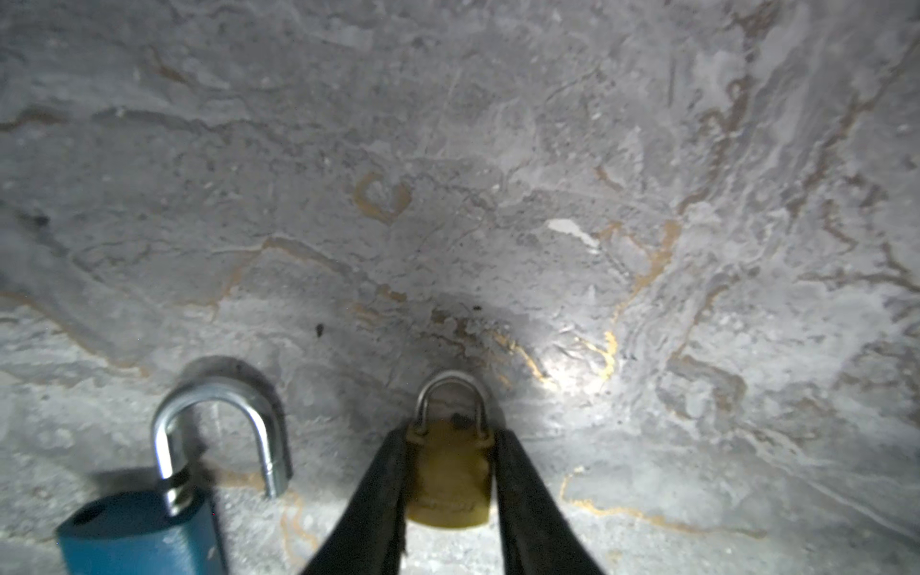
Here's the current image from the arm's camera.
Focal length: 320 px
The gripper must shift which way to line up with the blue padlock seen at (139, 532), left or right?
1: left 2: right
1
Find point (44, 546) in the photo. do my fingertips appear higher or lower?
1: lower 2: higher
2
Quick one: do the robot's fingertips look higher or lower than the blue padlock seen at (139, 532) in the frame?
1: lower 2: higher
2
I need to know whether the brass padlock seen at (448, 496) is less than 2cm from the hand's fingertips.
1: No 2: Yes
2
